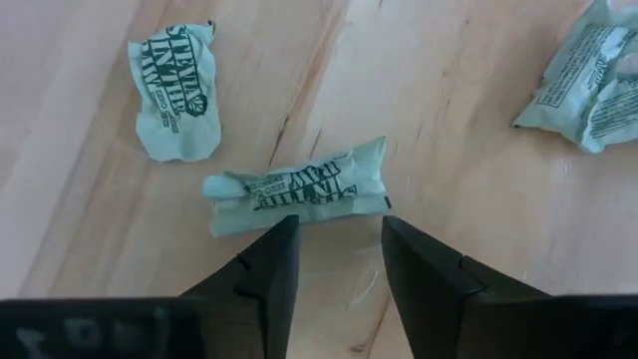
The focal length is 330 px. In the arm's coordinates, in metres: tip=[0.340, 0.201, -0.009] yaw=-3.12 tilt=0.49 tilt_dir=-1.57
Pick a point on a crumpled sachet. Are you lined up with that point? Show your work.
Crumpled sachet: pixel (298, 187)
Where the gripper would land: (349, 232)
Gap right in the picture ~ -0.017 m
Gap up in the picture ~ 0.014 m
Picture right, in the arm's axes = (cos(yaw), sin(yaw)) = (cos(-3.12), sin(-3.12)) = (-1.000, -0.022)
Picture up, in the arm's axes = (-sin(yaw), cos(yaw)) = (0.022, -1.000)
Move = gap right * picture right + gap up * picture up = -0.017 * (-1.000, -0.022) + 0.014 * (0.022, -1.000) = (0.017, -0.014) m
New position = tip + move = (0.340, 0.201) + (0.017, -0.014) = (0.357, 0.187) m
Distance to move = sqrt(0.017**2 + (-0.014)**2) = 0.022 m
Lined up (within 0.02 m)? 0.022 >= 0.02, so no
